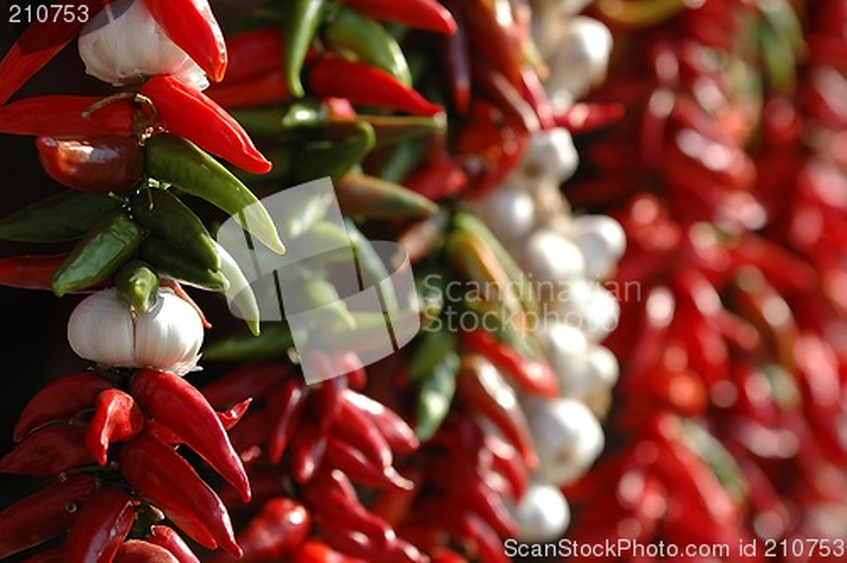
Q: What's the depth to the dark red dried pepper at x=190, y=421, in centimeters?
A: around 74.1 cm
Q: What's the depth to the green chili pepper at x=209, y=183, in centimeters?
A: around 74.5 cm
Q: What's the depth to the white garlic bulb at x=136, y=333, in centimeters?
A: around 74.5 cm
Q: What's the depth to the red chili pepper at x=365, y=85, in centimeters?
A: around 87.9 cm
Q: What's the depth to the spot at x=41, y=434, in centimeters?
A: around 74.4 cm
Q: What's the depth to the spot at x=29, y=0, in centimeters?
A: around 82.5 cm
